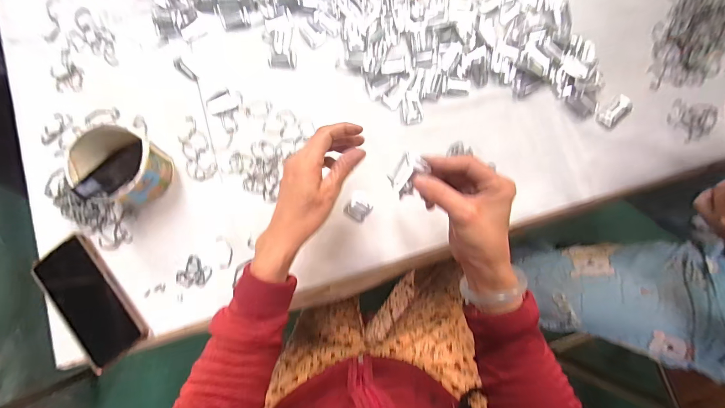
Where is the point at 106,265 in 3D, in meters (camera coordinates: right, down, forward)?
(-0.339, 0.082, 0.427)

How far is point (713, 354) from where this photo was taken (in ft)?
1.590

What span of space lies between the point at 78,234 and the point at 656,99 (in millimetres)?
837

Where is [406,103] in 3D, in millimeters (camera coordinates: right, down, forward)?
(63, -144, 464)

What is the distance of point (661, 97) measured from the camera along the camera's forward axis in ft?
1.574

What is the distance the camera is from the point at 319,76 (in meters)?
0.473

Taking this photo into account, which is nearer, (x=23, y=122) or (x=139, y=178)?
(x=139, y=178)

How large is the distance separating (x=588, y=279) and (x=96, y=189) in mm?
728

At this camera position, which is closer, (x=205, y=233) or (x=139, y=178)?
(x=139, y=178)

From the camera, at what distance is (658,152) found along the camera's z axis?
473 mm

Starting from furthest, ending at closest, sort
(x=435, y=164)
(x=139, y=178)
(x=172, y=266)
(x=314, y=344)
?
(x=314, y=344) > (x=172, y=266) > (x=139, y=178) > (x=435, y=164)

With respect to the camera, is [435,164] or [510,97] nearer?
[435,164]

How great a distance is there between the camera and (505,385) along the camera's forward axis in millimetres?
329

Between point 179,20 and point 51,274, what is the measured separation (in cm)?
38.9

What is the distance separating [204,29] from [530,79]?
18.95 inches

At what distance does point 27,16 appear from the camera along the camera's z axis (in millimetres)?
472

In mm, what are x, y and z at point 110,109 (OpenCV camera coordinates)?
(-360, -135, 459)

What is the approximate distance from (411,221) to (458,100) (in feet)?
0.635

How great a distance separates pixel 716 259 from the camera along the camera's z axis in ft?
1.714

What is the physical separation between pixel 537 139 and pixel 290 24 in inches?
15.77

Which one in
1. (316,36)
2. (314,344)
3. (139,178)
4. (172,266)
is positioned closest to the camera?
(139,178)

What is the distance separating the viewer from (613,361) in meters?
0.843

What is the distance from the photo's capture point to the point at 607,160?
0.468 metres
